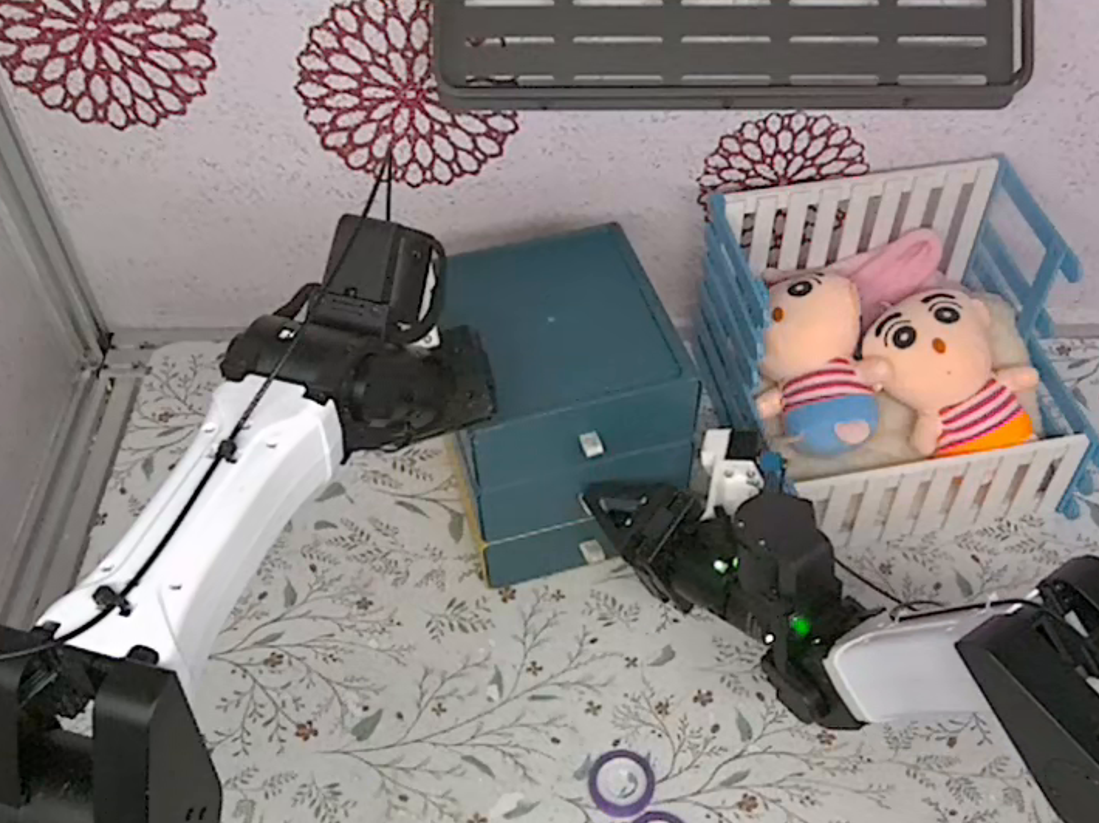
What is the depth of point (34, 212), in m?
1.128
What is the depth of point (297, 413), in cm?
59.2
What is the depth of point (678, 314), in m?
1.253
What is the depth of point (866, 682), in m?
0.731
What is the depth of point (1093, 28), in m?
1.030
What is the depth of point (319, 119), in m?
1.086
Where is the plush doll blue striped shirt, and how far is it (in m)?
(833, 412), 1.031 m
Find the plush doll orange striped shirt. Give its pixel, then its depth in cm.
(934, 351), 102.2 cm
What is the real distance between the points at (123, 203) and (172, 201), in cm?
4.8
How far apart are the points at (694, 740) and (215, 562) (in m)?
0.530
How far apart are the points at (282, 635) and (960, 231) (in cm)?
76.3
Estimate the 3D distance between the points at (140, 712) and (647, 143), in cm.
80.3
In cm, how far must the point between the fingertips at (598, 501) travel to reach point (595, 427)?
7.2
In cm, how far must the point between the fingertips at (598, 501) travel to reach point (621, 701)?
17.0
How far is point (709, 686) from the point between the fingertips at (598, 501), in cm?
18.4
